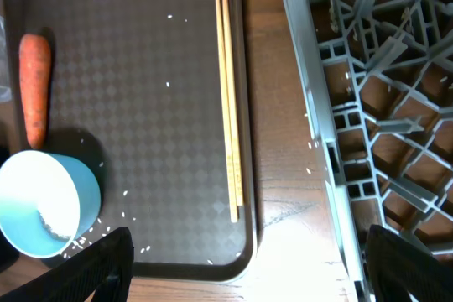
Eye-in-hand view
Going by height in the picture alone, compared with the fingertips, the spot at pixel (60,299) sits lower.
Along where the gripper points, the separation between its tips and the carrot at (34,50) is 10.1 inches.
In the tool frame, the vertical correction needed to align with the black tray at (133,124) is 1.3 inches down.
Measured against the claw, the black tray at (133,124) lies left.
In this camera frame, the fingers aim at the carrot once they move up.
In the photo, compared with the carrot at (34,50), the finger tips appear lower.
